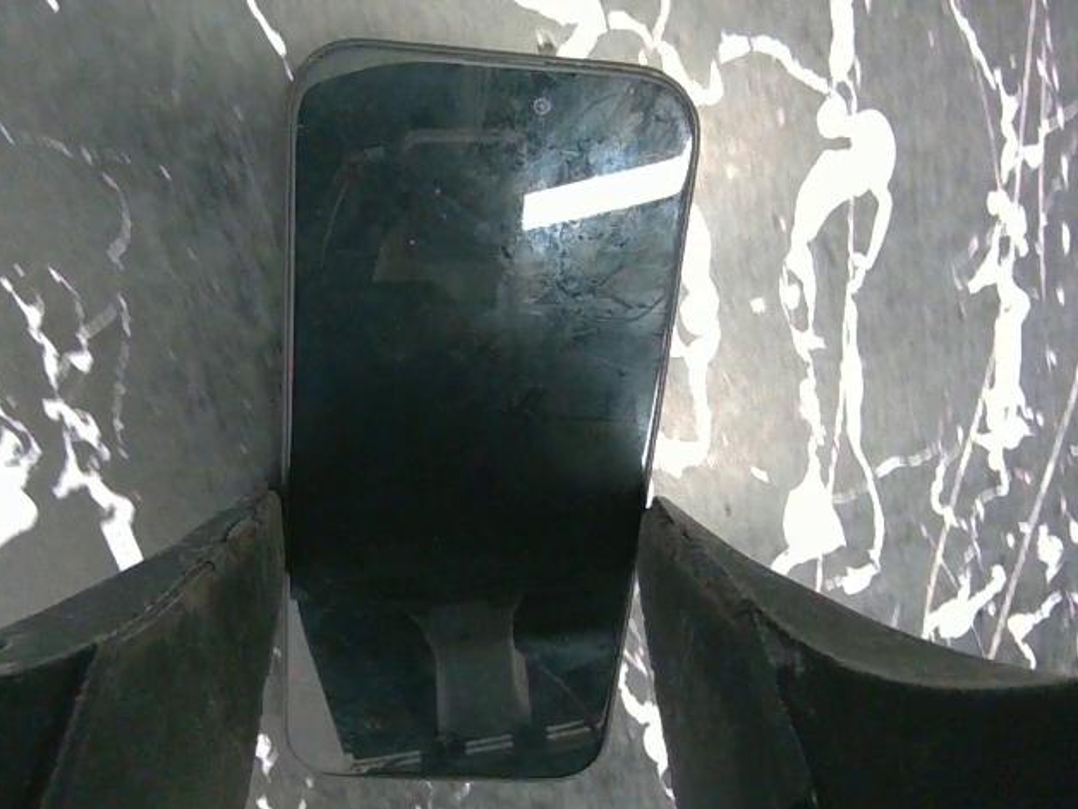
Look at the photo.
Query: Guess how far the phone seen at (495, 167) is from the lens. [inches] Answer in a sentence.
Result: Along the camera's viewing axis, the phone seen at (495, 167) is 4.9 inches out.
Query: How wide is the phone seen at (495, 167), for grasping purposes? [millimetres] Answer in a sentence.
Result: The estimated width of the phone seen at (495, 167) is 69 millimetres.
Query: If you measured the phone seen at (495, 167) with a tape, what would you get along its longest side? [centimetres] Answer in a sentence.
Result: The real-world length of the phone seen at (495, 167) comes to approximately 14.1 centimetres.
